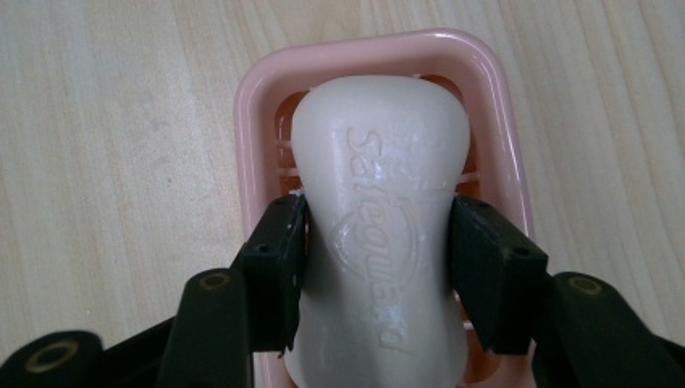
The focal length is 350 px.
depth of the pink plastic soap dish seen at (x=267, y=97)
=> The camera is 4.2 in from the pink plastic soap dish seen at (x=267, y=97).
